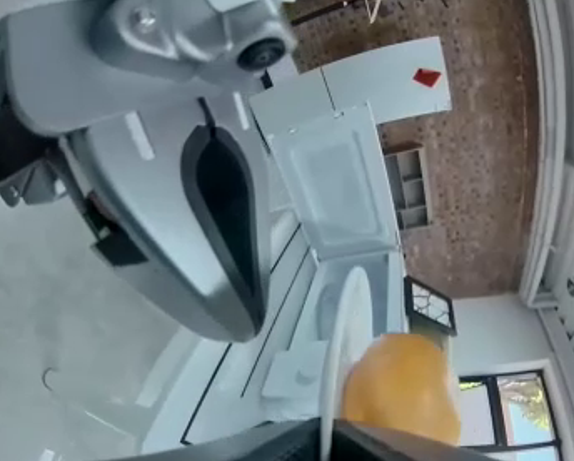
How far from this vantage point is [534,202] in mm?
1984

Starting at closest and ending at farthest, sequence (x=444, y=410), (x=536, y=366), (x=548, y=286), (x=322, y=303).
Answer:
1. (x=444, y=410)
2. (x=322, y=303)
3. (x=536, y=366)
4. (x=548, y=286)

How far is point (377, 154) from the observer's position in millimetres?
537

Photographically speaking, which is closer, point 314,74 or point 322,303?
point 322,303

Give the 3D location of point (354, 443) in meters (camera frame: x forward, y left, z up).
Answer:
(0.066, -0.022, -0.074)

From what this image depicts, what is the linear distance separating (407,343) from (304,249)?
58.3cm

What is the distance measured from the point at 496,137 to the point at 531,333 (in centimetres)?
237.8

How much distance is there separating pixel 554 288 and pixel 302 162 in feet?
11.959

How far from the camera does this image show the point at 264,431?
0.077 meters

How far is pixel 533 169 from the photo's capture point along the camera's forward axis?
1.885 m

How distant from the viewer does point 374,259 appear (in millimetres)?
651

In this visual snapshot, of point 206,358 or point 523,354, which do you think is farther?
point 523,354

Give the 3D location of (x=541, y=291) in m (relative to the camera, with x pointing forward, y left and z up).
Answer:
(2.200, -3.263, -0.614)

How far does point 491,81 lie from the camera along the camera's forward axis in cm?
172.2

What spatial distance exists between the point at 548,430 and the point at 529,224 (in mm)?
2382

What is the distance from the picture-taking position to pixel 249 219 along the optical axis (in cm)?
10.9

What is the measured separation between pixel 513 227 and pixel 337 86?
244.2 centimetres

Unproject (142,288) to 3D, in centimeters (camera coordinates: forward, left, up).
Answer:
(7.8, 4.8, -1.7)

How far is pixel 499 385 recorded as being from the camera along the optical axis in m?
1.977

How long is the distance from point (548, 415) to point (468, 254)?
7.152 feet

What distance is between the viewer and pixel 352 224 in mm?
641

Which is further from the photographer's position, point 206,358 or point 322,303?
point 322,303

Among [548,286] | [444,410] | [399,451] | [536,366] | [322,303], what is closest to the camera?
[399,451]
